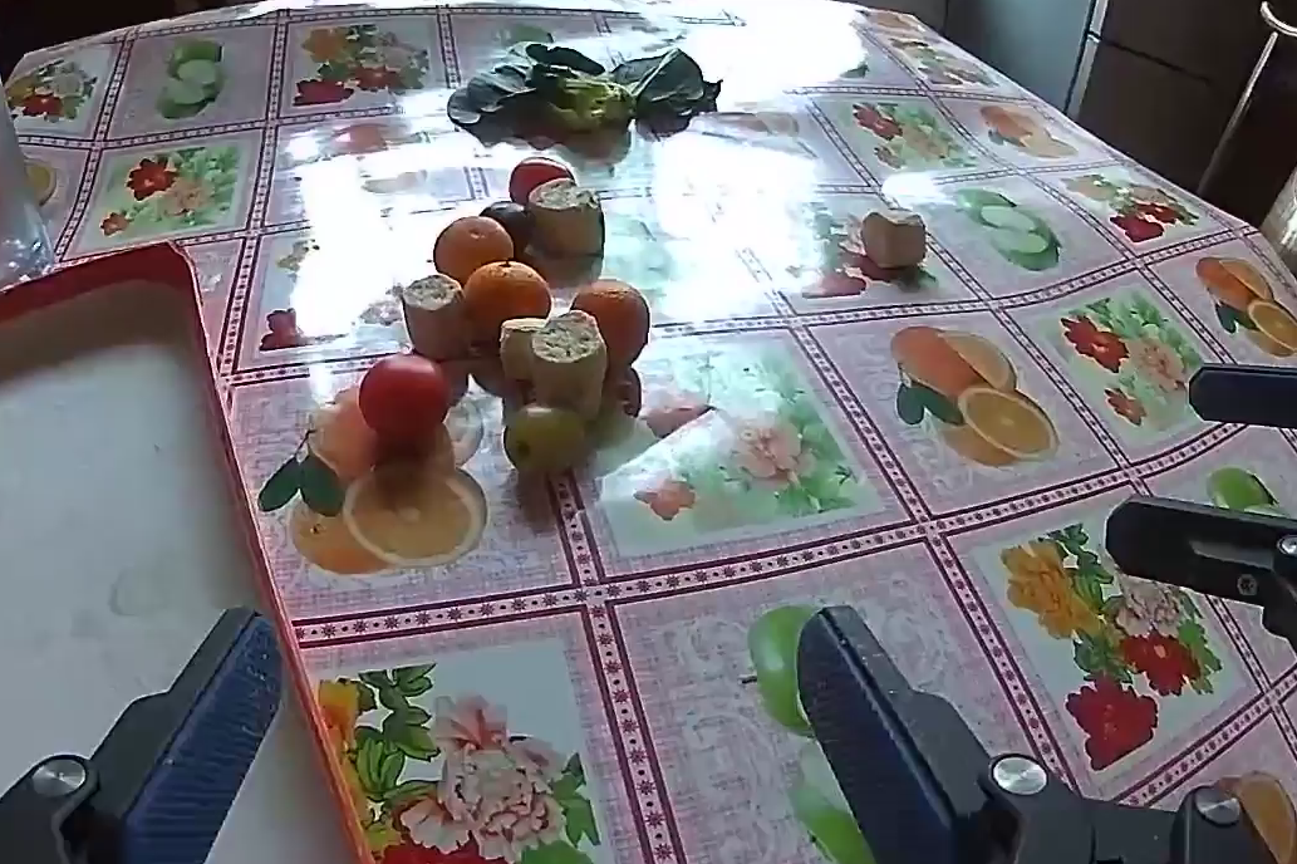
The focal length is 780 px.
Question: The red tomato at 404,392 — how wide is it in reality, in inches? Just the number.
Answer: 1.3

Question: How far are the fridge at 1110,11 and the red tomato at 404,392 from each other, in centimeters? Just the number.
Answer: 157.8

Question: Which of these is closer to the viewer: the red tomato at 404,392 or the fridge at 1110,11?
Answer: red tomato

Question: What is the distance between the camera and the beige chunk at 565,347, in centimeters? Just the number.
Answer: 26.5

